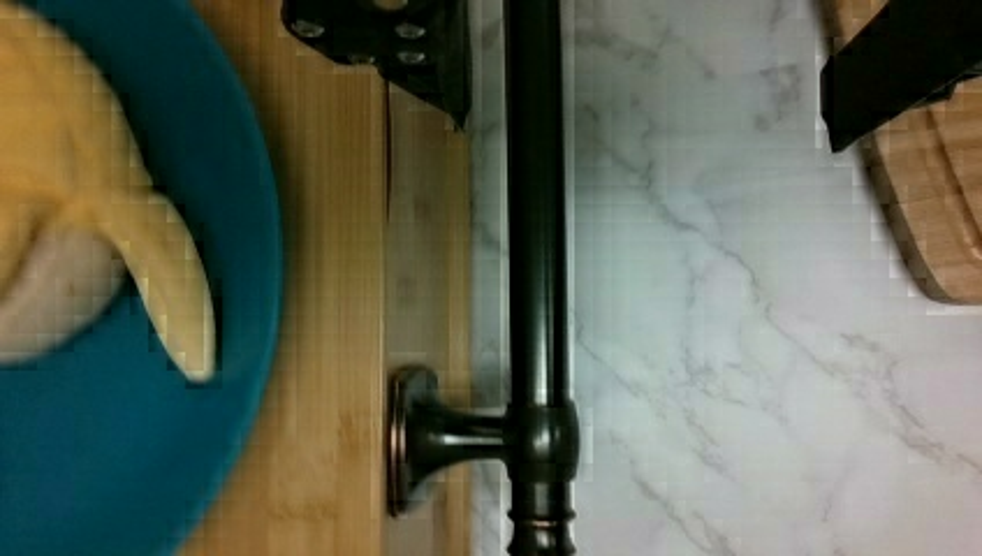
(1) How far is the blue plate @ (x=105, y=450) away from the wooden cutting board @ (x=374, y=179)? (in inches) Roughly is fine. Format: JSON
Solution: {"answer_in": 5}
